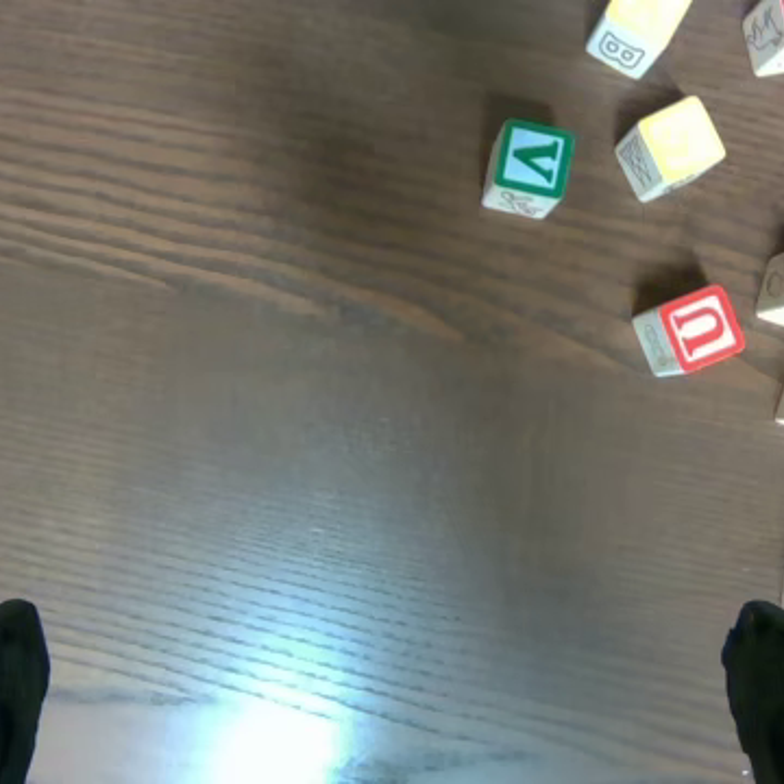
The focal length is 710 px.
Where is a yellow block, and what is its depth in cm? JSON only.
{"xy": [676, 129], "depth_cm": 29.9}
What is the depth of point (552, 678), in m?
0.32
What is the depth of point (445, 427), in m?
0.32
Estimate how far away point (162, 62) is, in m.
0.33
